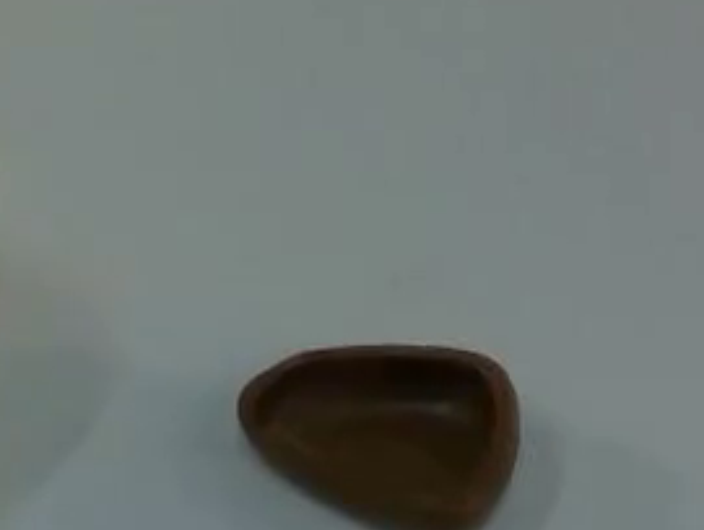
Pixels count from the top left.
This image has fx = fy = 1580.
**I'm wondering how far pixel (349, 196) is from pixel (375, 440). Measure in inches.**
Pixel (375, 440) and pixel (349, 196) are 5.5 inches apart.

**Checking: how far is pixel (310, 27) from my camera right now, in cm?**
Pixel (310, 27) appears at a camera distance of 73.2 centimeters.

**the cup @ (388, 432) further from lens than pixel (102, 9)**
no

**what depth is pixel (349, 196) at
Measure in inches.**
Seen from the camera, pixel (349, 196) lies at a depth of 25.5 inches.

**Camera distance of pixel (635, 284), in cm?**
Pixel (635, 284) appears at a camera distance of 61.7 centimeters.

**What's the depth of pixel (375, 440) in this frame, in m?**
The distance from the camera to pixel (375, 440) is 0.537 meters.

